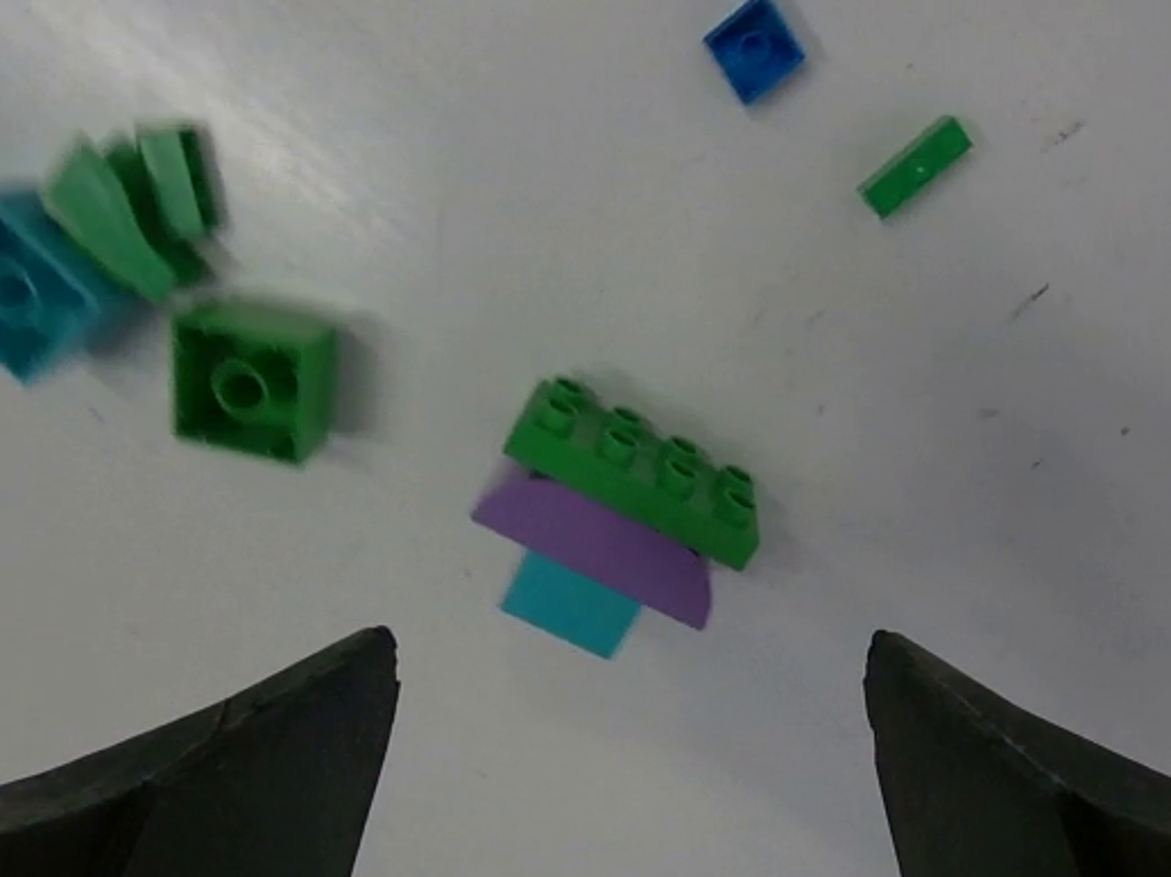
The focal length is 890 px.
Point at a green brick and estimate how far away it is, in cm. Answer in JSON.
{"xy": [608, 454], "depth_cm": 20.7}
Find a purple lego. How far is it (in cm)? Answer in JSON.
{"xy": [537, 511], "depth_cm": 20.8}
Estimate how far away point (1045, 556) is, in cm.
24.4
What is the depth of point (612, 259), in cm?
21.3
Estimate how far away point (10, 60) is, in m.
0.198
